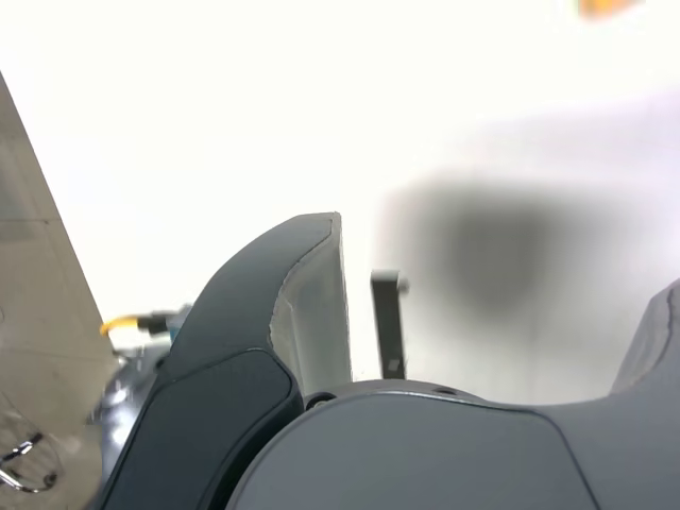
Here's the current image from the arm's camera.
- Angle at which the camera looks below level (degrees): 60
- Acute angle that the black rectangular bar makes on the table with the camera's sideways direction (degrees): 82
